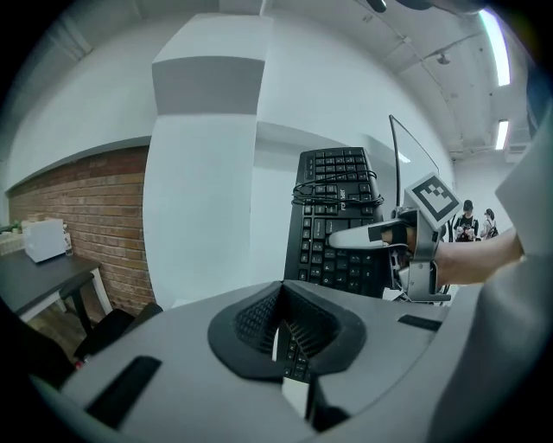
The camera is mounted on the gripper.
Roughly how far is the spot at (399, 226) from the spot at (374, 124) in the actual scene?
The distance separating the spot at (399, 226) and the spot at (374, 124) is roughly 36.5 inches.

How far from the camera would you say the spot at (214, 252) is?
The distance from the camera to the spot at (214, 252) is 17.1 inches.

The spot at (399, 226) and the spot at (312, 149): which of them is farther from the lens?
Comparing the spot at (312, 149) and the spot at (399, 226), the more distant object is the spot at (312, 149).

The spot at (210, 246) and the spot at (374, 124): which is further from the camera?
From the camera's viewpoint, the farther of the spot at (210, 246) and the spot at (374, 124) is the spot at (374, 124).

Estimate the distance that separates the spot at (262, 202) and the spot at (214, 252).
Between the spot at (262, 202) and the spot at (214, 252), the distance is 13.2 inches.

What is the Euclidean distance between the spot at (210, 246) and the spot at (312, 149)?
The 3D distance between the spot at (210, 246) and the spot at (312, 149) comes to 27.9 inches.

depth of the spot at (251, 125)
From the look of it, the spot at (251, 125) is 16.8 inches from the camera.

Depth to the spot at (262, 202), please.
The picture puts the spot at (262, 202) at a depth of 25.9 inches.

